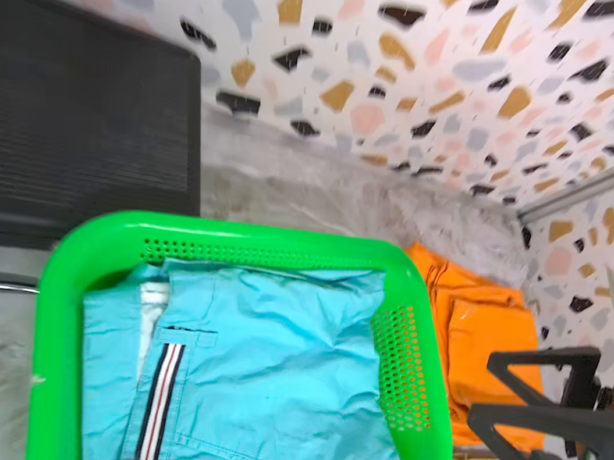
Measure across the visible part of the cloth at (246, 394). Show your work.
Physical size ≈ 25.9 cm
Edge pixels: (119, 410), (377, 378)
Size in pixels = √((377 - 119)² + (410 - 378)²) = 260 px
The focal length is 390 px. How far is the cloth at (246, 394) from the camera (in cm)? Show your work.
Distance from the camera = focal length · physical size / size in pixels = 390 · 25.9 / 260 = 38.9 cm
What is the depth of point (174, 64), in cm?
39.4
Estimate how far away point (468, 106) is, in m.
0.537
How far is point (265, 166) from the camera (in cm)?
50.7
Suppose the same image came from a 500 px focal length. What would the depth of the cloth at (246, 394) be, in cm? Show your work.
Distance from the camera = focal length · physical size / size in pixels = 500 · 25.9 / 260 = 49.8 cm
